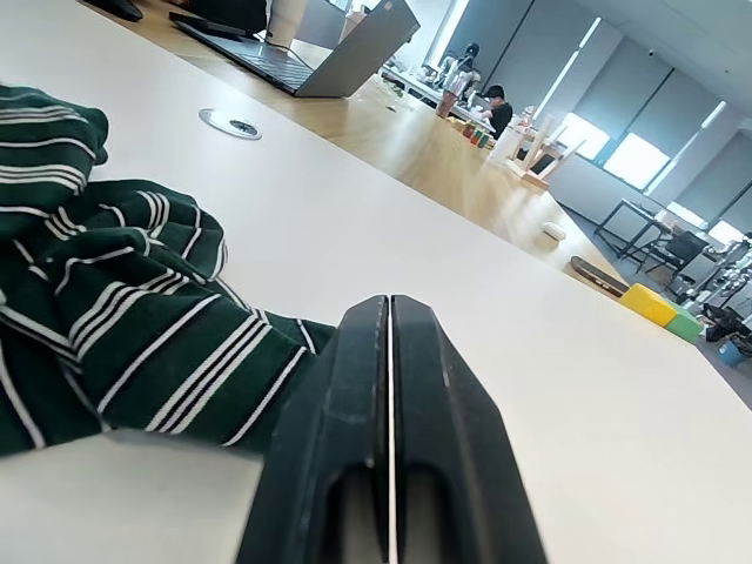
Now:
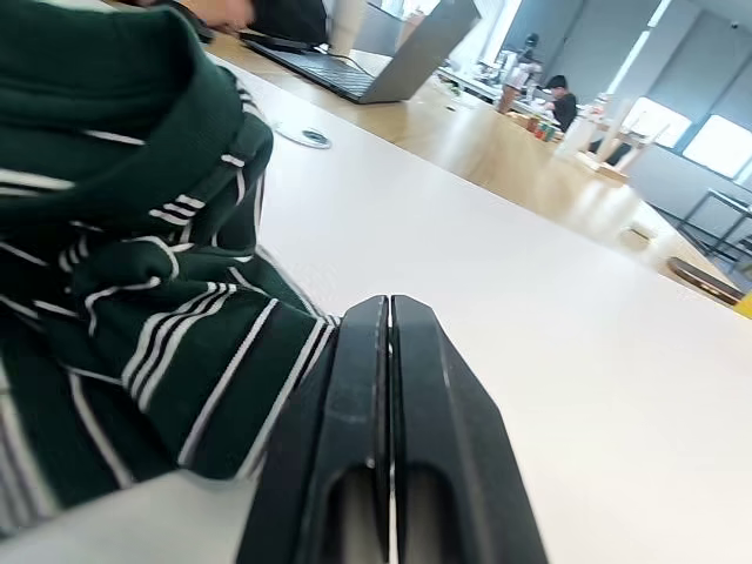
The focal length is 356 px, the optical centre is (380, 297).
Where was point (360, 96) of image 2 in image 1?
[296, 89]
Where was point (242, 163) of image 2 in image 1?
moved
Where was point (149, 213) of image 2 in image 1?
moved
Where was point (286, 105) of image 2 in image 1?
[216, 92]
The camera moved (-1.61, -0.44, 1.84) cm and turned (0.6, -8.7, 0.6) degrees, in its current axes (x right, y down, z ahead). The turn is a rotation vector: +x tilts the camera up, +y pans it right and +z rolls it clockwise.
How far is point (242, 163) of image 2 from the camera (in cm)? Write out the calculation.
Same point in image 1: it moved, so can't triangulate
Estimated depth: about 11.8 cm
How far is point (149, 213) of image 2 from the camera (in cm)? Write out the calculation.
Same point in image 1: it moved, so can't triangulate
Estimated depth: about 10.7 cm
